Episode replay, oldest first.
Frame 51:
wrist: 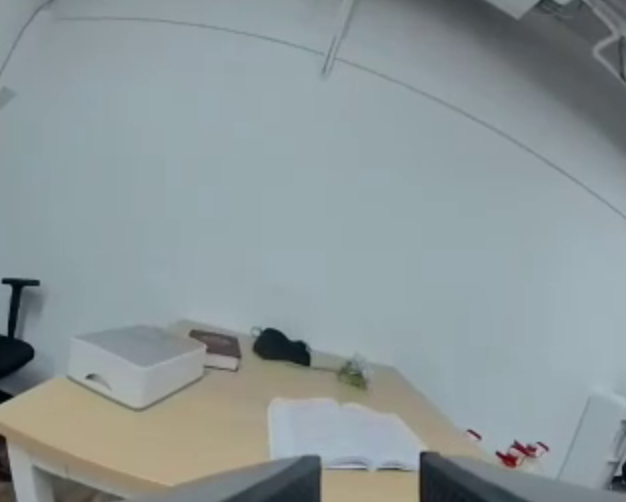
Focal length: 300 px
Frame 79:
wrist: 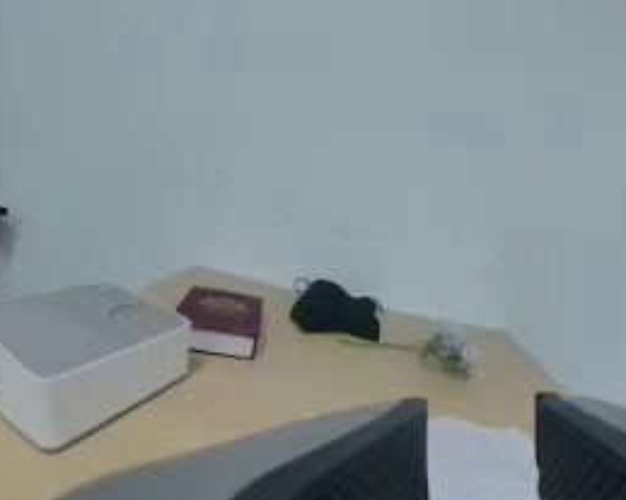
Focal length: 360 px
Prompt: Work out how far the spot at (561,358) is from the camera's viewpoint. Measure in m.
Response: 1.06 meters

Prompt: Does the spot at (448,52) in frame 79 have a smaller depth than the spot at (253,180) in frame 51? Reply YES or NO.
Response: YES

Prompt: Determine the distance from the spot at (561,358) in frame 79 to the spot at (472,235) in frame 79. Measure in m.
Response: 0.58 meters

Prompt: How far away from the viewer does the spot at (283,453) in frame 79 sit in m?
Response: 0.08 meters

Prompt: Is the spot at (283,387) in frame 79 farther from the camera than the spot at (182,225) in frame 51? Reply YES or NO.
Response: NO

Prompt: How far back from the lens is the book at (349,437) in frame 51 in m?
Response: 0.52 meters

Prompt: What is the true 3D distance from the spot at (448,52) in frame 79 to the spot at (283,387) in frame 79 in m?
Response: 1.01 meters

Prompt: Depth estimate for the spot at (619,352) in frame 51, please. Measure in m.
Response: 1.45 meters

